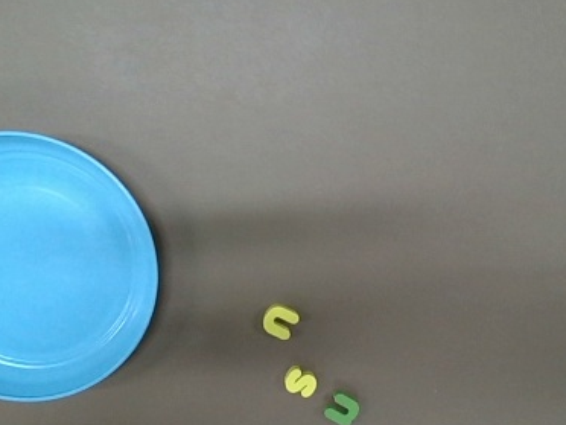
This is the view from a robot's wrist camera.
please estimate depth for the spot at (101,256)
42.7cm.
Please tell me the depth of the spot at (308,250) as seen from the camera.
44.7cm.
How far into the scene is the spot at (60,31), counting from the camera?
40.8cm.
